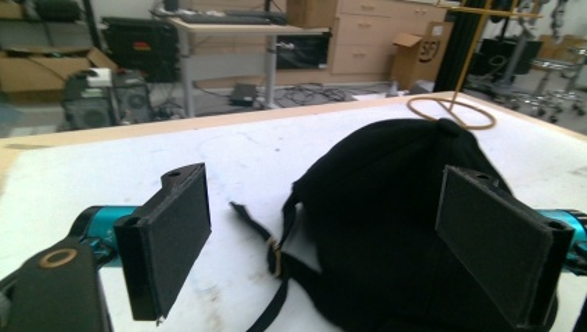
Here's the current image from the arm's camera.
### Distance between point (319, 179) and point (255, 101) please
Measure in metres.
2.19

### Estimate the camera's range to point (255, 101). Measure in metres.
2.32

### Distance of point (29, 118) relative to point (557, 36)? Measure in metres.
4.67

